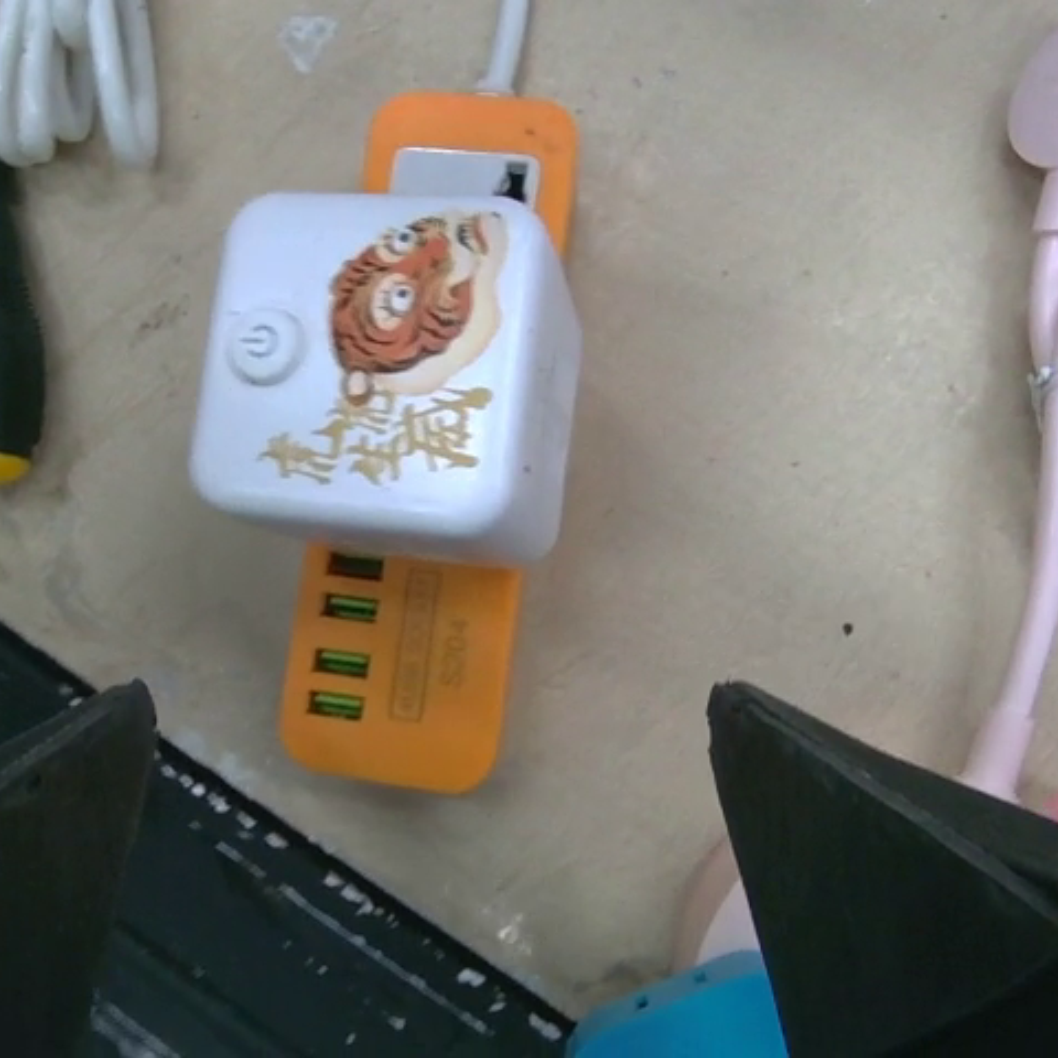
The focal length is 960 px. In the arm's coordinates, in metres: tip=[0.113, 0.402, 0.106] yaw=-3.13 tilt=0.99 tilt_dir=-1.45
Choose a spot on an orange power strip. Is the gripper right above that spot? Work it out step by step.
Orange power strip: at (402, 640)
Going straight down, the gripper lands at: (479, 709)
Gap right in the picture ≈ -0.017 m
Gap up in the picture ≈ 0.015 m
Picture right, in the arm's axes = (cos(yaw), sin(yaw)) = (cos(-3.13), sin(-3.13)) = (-1.000, -0.012)
Picture up, in the arm's axes = (-sin(yaw), cos(yaw)) = (0.012, -1.000)
Move = gap right × picture right + gap up × picture up = -0.017 × (-1.000, -0.012) + 0.015 × (0.012, -1.000) = (0.017, -0.015) m
Target = tip + move = (0.113, 0.402) + (0.017, -0.015) = (0.130, 0.387) m
Distance to move = √(0.017² + (-0.015)²) = 0.023 m
Lined up (within 0.02 m)? 0.023 ≥ 0.02, so no
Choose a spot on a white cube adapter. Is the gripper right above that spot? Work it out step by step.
White cube adapter: at (382, 424)
Going straight down, the gripper lands at: (479, 709)
Gap right in the picture ≈ -0.006 m
Gap up in the picture ≈ 0.045 m
Picture right, in the arm's axes = (cos(yaw), sin(yaw)) = (cos(-3.13), sin(-3.13)) = (-1.000, -0.012)
Picture up, in the arm's axes = (-sin(yaw), cos(yaw)) = (0.012, -1.000)
Move = gap right × picture right + gap up × picture up = -0.006 × (-1.000, -0.012) + 0.045 × (0.012, -1.000) = (0.007, -0.045) m
Target = tip + move = (0.113, 0.402) + (0.007, -0.045) = (0.120, 0.357) m
Distance to move = √(0.007² + (-0.045)²) = 0.046 m
Lined up (within 0.02 m)? 0.046 ≥ 0.02, so no
